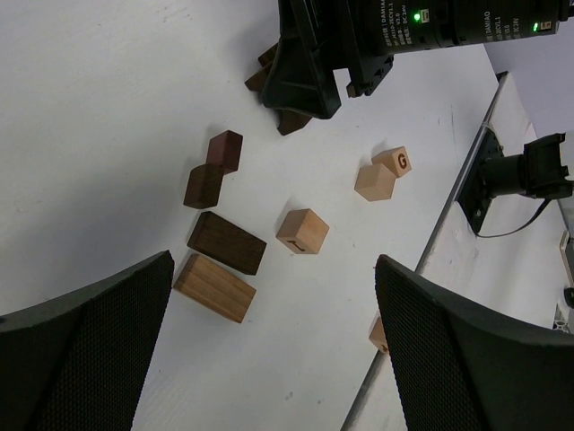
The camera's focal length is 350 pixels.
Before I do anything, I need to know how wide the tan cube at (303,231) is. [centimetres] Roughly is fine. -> 4 cm
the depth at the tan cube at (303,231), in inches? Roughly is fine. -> 12 in
